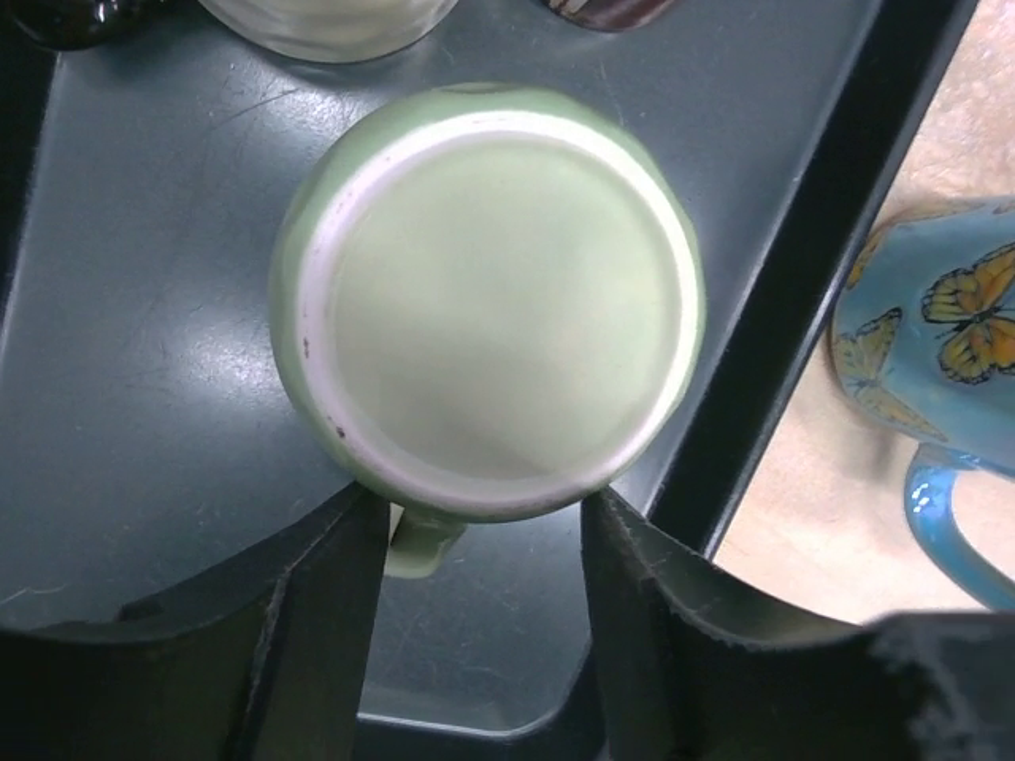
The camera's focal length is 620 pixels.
If the camera's far clipping plane were pulled steadily inward, which of the blue mug at 925,309 or the pale green mug at 487,300 would get clipped first?
The blue mug
If a divider were set up midway between the blue mug at 925,309 and the pale green mug at 487,300, which compartment would the pale green mug at 487,300 end up in, from the camera's view: right or left?
Left
Which would be the incorrect pick if the instruction was 'take the one on the left in this view', the blue mug at 925,309 or the pale green mug at 487,300?
The blue mug
If someone blew on the black tray at 156,452 from the side facing away from the middle of the photo, which way would it drift in the image, left or right?
Right
